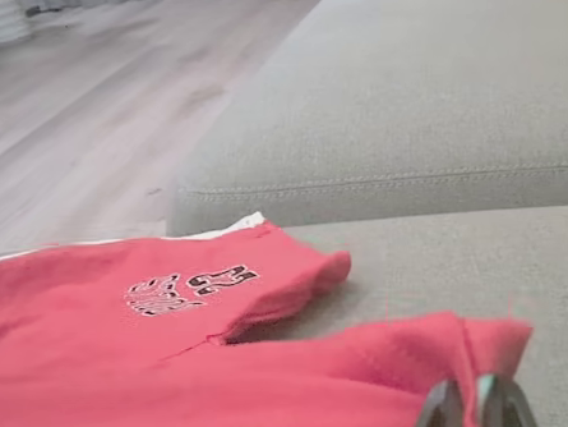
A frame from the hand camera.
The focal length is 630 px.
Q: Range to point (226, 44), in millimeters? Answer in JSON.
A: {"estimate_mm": 2716}
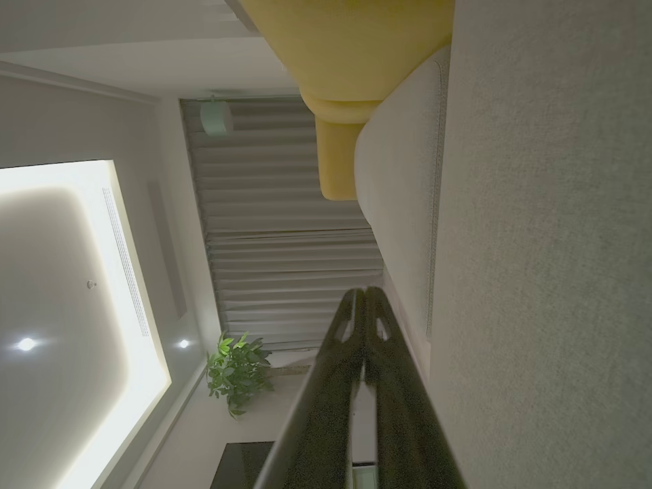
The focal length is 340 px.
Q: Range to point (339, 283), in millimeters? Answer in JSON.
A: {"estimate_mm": 4076}
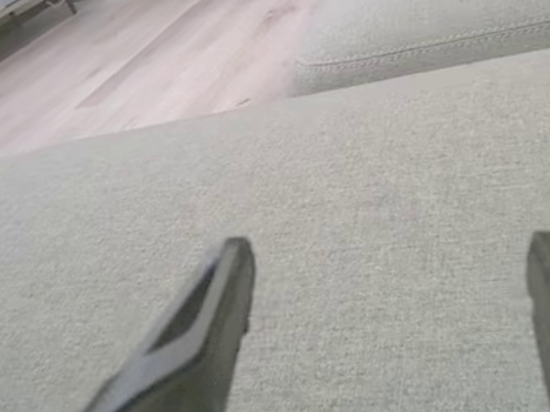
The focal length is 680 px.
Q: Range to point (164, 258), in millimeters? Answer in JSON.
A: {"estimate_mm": 314}
